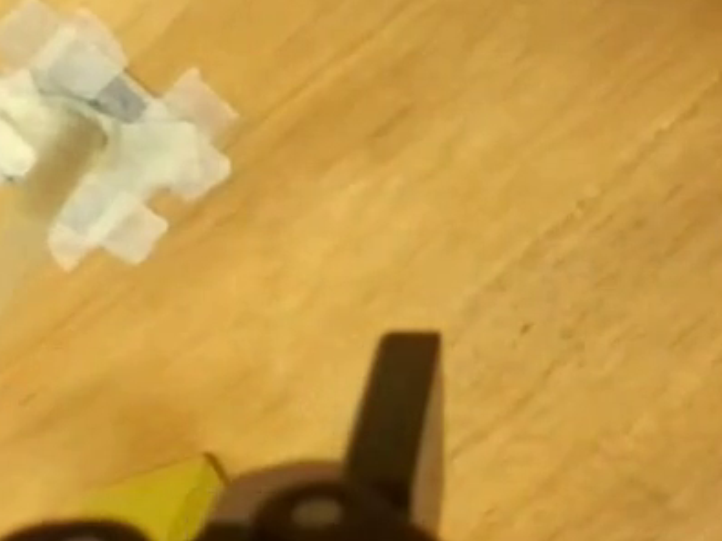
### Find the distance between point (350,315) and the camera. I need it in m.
0.274 m.

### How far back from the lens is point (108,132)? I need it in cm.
25.7 cm.

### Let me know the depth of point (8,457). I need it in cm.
29.6 cm.

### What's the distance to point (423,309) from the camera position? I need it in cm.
27.2 cm.

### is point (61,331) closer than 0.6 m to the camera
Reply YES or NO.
YES.

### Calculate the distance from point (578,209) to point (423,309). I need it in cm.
3.8 cm.

